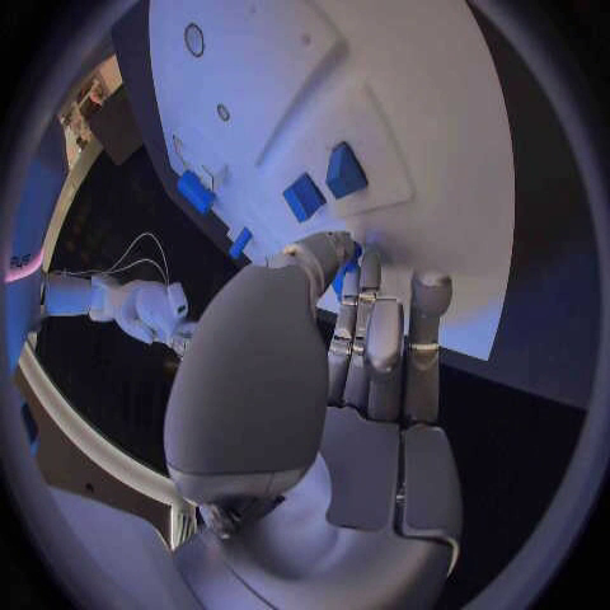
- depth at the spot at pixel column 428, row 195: 7.1 cm.
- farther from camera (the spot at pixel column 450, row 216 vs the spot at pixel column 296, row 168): The spot at pixel column 296, row 168.
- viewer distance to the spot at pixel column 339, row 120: 6.5 cm.
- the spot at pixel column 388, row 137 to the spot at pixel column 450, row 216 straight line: 4.9 cm.
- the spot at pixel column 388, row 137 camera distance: 6.1 cm.
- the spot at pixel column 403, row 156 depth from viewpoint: 6.5 cm.
